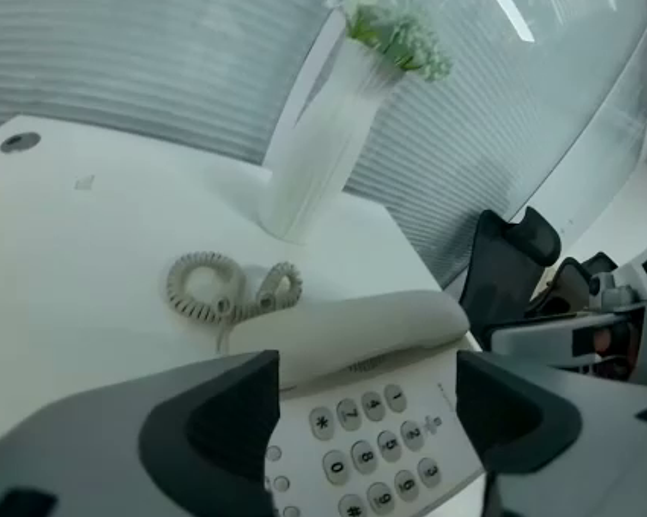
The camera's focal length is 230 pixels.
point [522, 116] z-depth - 44.4 centimeters.
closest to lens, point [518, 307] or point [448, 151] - Point [448, 151].
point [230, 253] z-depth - 23.5 centimeters.
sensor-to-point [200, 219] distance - 24.5 centimeters.
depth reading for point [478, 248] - 69.9 centimeters.
